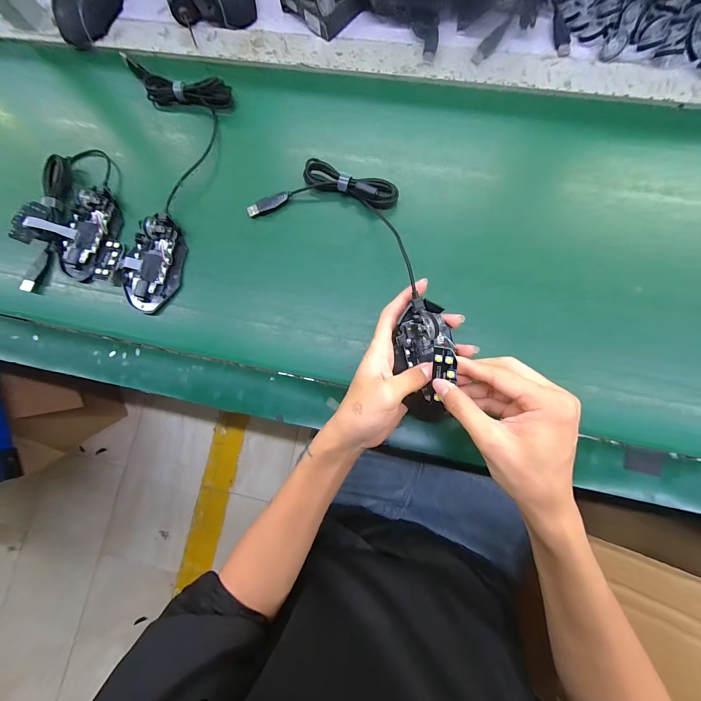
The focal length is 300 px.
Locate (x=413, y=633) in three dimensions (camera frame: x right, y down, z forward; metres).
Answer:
(0.055, 0.247, 0.260)

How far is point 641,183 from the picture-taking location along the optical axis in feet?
1.109

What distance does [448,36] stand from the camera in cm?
38.2

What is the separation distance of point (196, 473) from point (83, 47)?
1.099 meters

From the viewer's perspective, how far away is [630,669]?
218 mm

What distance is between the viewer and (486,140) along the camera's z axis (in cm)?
35.7

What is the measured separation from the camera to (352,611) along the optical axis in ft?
0.895

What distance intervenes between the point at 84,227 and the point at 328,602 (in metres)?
0.503

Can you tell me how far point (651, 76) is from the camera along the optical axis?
0.353 meters

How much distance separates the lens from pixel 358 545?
365mm

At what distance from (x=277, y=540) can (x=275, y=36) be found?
620 mm

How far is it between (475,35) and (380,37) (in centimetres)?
12.1

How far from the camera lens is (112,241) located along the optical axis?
1.178ft

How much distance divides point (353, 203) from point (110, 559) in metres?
1.368

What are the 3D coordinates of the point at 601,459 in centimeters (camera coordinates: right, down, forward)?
(25.2, 10.9, 29.7)

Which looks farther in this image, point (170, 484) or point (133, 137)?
point (170, 484)

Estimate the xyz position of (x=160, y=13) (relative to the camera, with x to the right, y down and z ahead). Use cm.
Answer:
(-26.9, -47.7, 42.0)

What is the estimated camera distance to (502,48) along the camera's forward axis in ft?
1.229

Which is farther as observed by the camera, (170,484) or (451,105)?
(170,484)

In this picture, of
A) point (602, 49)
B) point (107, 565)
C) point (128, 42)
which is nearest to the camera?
point (602, 49)

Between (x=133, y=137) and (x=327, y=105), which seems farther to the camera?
(x=133, y=137)

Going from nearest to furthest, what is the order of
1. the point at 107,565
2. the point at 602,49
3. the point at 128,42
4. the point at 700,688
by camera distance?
the point at 700,688, the point at 602,49, the point at 128,42, the point at 107,565

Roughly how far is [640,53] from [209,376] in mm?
635
